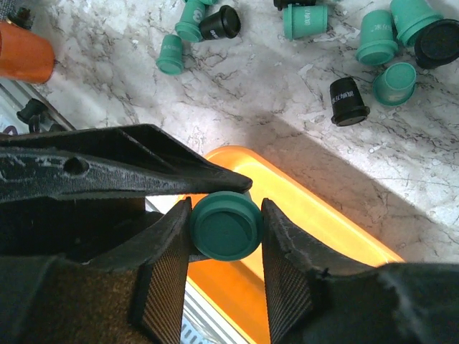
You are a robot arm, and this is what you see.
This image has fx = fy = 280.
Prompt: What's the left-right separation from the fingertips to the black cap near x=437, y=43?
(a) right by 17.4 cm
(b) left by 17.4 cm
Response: (a) right by 17.4 cm

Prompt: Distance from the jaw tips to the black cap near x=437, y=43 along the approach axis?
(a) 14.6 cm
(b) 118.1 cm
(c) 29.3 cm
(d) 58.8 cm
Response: (a) 14.6 cm

